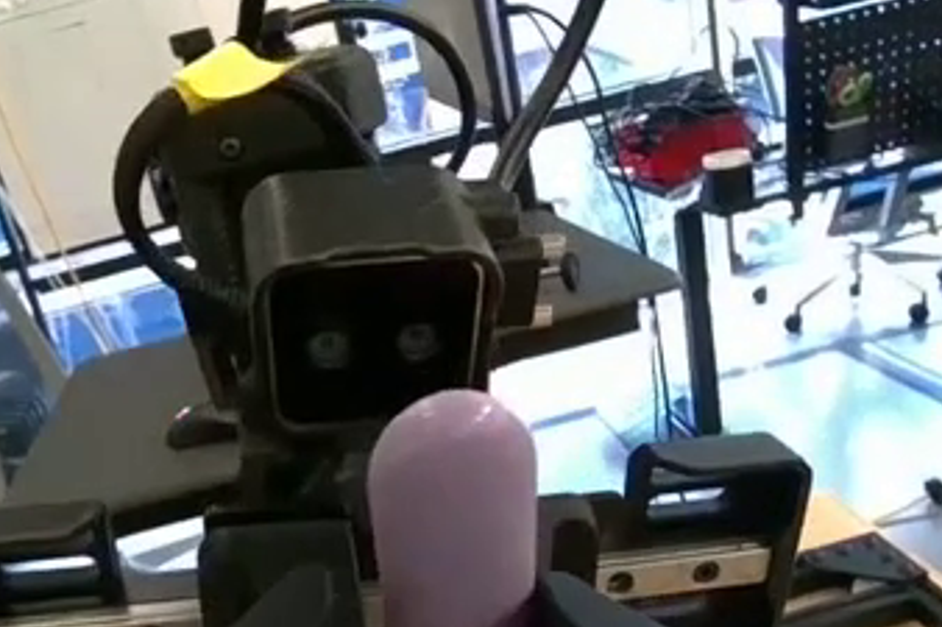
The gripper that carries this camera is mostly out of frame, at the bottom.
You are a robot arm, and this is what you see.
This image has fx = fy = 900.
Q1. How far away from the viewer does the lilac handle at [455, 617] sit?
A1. Approximately 102mm.

